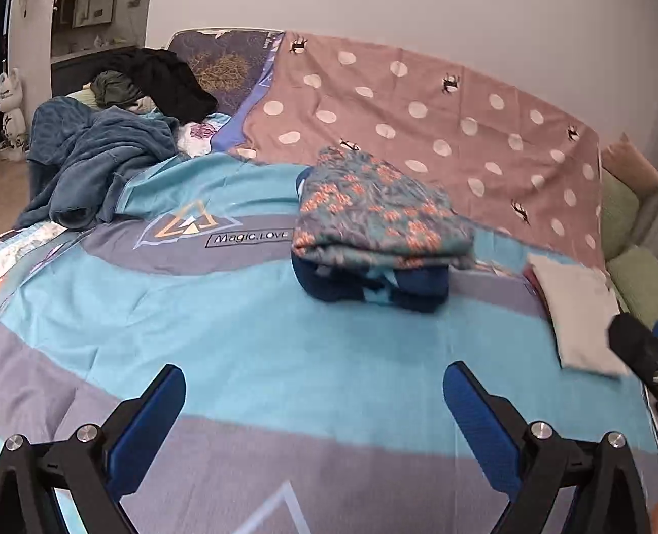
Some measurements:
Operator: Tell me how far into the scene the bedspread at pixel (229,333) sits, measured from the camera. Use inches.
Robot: approximately 14.2 inches
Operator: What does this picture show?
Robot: Two gripper jaws with blue pads are in front of a bed with a blue and grey cover, a folded floral cloth in the middle, and a heap of dark clothes at the back left.
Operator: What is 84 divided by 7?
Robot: 84 divided by 7 is 12.
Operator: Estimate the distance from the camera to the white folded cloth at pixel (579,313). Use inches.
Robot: approximately 15.7 inches
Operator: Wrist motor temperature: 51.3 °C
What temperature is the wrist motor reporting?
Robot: The wrist motor is reporting 51.3 °C.
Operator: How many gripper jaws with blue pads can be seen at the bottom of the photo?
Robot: There are two gripper jaws with blue pads.
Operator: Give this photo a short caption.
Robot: Folded clothes on a bed
